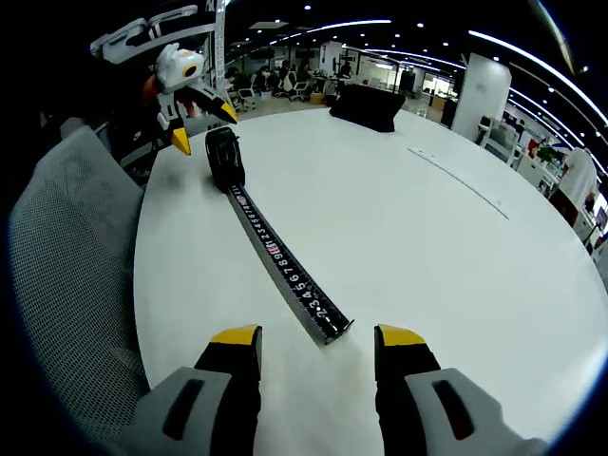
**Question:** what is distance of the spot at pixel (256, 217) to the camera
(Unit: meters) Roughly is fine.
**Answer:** 0.23 meters.

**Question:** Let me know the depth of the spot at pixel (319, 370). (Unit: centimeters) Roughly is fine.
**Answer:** 13 centimeters.

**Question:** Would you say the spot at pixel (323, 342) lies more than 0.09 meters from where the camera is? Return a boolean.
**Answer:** True

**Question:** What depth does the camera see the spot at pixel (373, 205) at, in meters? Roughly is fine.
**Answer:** 0.27 meters.

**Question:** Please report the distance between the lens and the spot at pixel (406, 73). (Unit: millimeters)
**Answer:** 3794 millimeters.

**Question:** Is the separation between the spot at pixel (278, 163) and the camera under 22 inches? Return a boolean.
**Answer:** True

